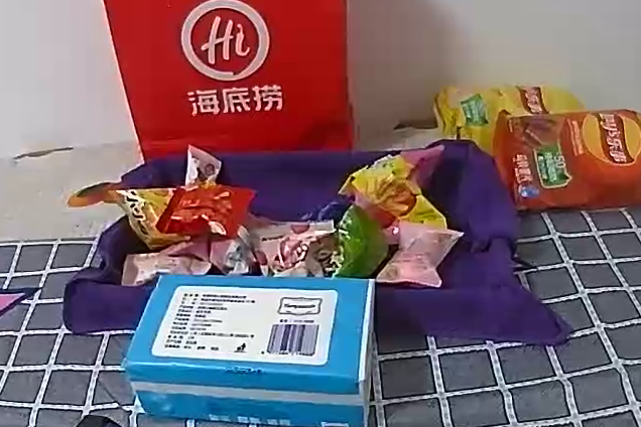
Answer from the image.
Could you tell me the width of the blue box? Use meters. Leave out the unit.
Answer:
0.097
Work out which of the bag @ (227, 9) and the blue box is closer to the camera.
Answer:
blue box
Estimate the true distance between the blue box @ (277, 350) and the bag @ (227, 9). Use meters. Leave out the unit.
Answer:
0.331
